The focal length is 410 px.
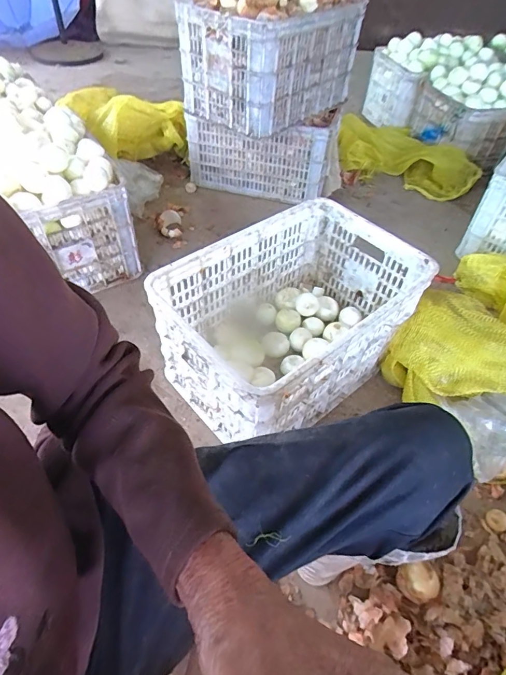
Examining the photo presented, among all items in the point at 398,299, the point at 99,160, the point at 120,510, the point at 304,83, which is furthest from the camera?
the point at 304,83

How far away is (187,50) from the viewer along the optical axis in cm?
124.3

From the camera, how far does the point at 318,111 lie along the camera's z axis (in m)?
1.349

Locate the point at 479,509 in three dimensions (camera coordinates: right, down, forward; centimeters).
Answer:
(43.9, 33.4, 79.6)

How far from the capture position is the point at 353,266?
1.026 meters

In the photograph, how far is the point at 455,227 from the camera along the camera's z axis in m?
1.311

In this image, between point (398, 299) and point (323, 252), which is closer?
point (398, 299)

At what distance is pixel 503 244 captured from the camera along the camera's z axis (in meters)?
1.154

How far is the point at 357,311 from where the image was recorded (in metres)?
1.061

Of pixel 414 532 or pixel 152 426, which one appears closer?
pixel 152 426

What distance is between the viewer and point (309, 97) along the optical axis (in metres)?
1.319

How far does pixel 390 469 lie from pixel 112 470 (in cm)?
21.7

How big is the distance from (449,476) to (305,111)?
4.253 ft

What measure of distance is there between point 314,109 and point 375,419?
127.6 cm

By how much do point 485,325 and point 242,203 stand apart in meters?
0.954

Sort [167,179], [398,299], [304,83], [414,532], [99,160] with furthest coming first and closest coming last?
[167,179]
[304,83]
[99,160]
[398,299]
[414,532]

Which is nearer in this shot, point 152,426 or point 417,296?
point 152,426

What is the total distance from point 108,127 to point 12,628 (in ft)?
5.218

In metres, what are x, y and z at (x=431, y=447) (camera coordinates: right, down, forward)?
(0.151, 0.093, 0.349)

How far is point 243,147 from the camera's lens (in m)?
1.411

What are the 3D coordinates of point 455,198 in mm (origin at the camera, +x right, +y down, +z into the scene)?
(707, -485, 1434)

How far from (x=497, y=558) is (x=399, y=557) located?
41.1cm

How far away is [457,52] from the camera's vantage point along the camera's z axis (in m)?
1.441
